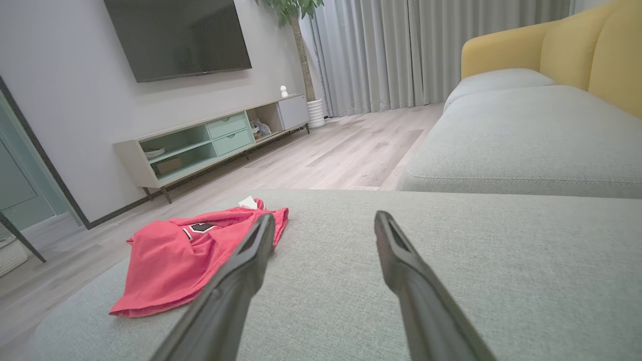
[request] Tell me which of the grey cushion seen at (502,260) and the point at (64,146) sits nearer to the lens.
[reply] the grey cushion seen at (502,260)
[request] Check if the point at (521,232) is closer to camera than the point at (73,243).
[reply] yep
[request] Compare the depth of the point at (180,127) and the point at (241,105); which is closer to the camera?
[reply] the point at (180,127)
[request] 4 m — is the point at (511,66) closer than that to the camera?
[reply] yep
